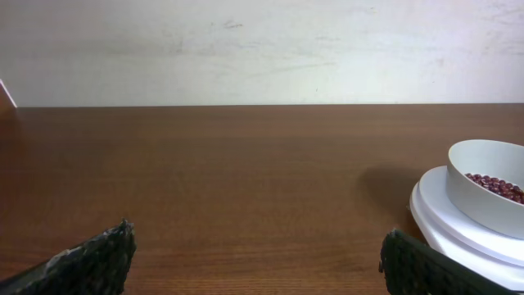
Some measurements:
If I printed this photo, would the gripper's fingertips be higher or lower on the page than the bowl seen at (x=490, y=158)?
The gripper's fingertips are lower in the photo.
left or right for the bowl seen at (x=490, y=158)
Pretty sure it's right.
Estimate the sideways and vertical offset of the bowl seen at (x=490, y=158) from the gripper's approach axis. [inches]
Go 10.7 in right and 3.0 in down.
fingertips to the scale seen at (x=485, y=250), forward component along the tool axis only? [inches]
Close to 4.3 in.
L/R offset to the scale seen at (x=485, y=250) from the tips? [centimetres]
About 21.0 cm right.
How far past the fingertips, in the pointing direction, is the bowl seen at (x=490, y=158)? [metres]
The bowl seen at (x=490, y=158): 0.206 m.
